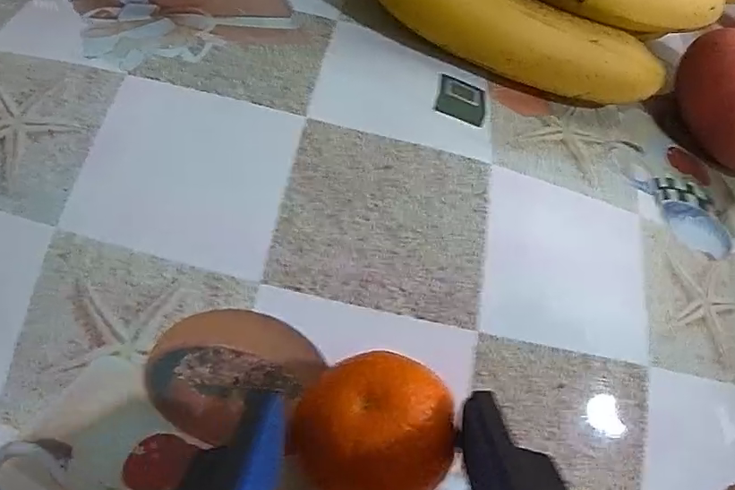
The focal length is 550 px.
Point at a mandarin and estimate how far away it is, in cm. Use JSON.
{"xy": [373, 430], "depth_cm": 11.7}
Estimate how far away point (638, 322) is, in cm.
18.0
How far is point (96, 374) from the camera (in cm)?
13.8
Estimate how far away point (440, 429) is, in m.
0.121
